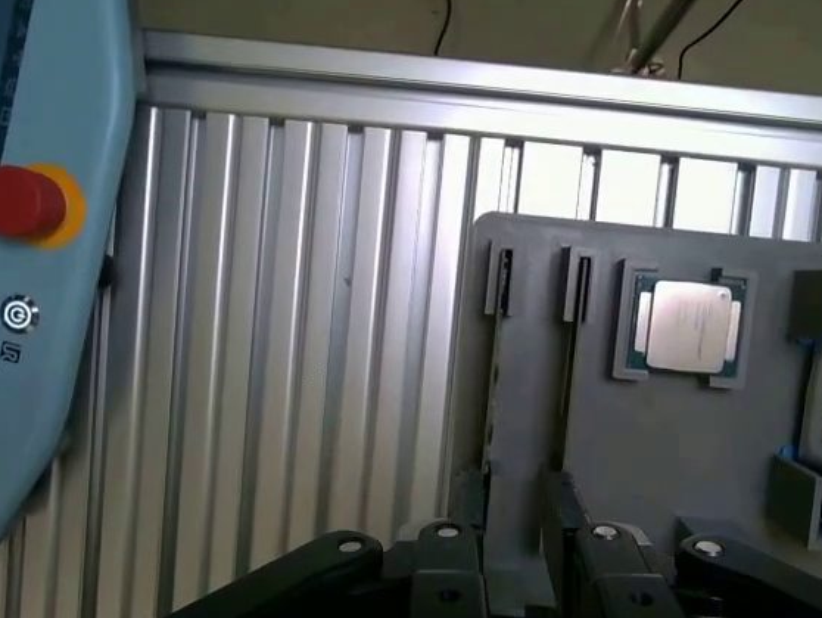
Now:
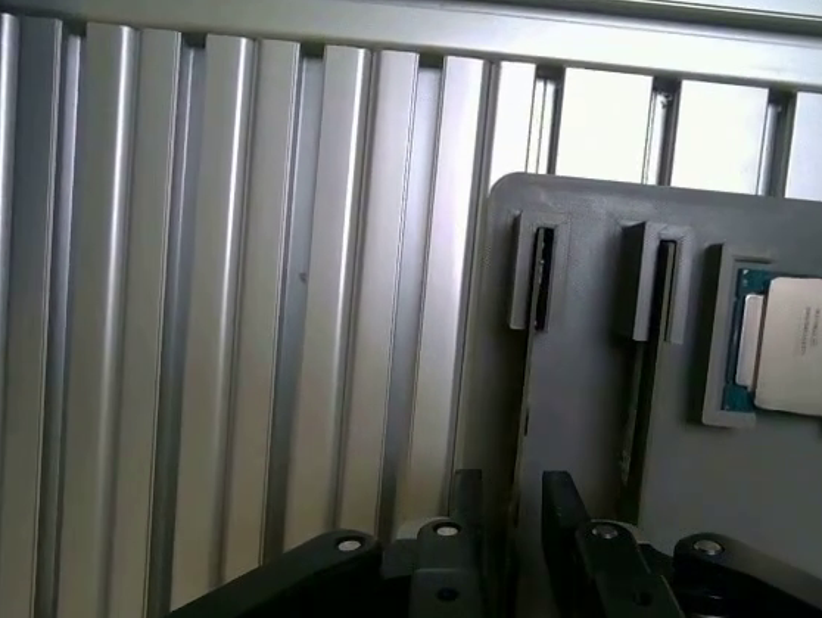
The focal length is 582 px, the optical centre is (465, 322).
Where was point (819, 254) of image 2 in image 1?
[688, 265]
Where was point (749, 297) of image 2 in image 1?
[642, 294]
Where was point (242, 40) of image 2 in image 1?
[308, 123]
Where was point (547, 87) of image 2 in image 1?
[513, 153]
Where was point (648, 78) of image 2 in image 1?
[580, 148]
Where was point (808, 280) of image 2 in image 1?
[679, 283]
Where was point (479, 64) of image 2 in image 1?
[467, 139]
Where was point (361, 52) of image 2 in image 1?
[388, 131]
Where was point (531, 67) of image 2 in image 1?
[501, 141]
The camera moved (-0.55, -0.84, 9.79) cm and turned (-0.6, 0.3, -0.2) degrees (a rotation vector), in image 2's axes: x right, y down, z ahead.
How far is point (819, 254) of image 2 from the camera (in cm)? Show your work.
In image 1: (688, 265)
Lens distortion: small
Corrected for the turn = (688, 265) rotated by (0.6, -0.3, 0.2) degrees = (685, 260)
Shift in x = 685 − 819 = -134 px
Pixels from centre = 685 − 465 = 220 px
Depth = (focal length × move right − pixels from centre × move ahead) ÷ shift = (582 × (-0.55) − 220 × 9.79) ÷ (-134) = (-320.1 − 2153.8) ÷ (-134) = -2473.9 ÷ (-134) = 18.5 cm
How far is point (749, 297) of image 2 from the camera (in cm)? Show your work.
In image 1: (642, 294)
Lens distortion: small
Corrected for the turn = (642, 294) rotated by (0.6, -0.3, 0.2) degrees = (639, 289)
Shift in x = 639 − 749 = -110 px
Pixels from centre = 639 − 465 = 174 px
Depth = (focal length × move right − pixels from centre × move ahead) ÷ shift = (582 × (-0.55) − 174 × 9.79) ÷ (-110) = (-320.1 − 1703.46) ÷ (-110) = -2023.56 ÷ (-110) = 18.4 cm
